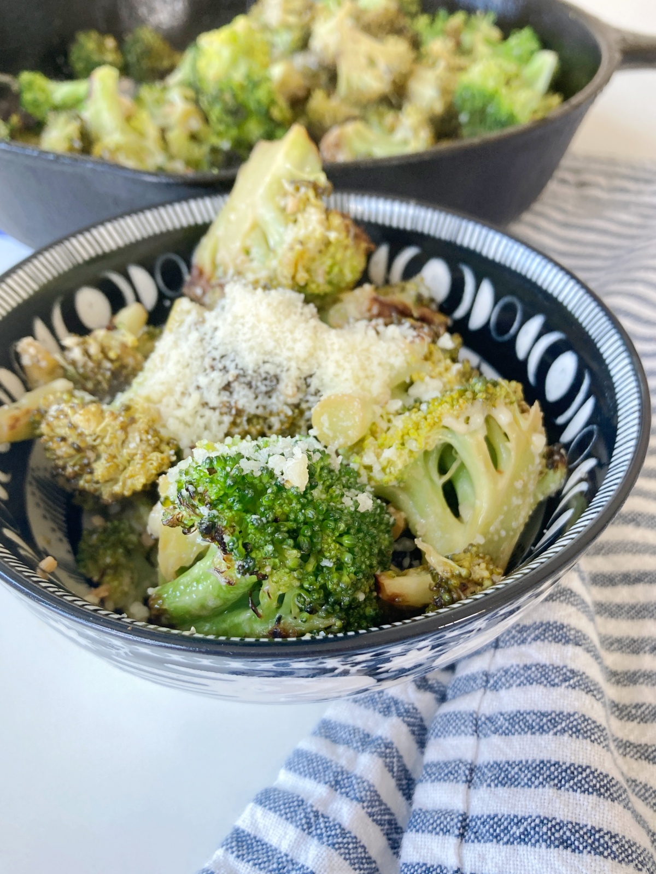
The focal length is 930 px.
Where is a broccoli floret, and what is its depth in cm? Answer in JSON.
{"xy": [274, 540], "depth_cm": 18.5}
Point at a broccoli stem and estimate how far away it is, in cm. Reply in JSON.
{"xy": [199, 592], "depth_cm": 19.6}
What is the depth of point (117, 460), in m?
0.216
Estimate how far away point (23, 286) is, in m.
0.232
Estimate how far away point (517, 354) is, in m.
0.243
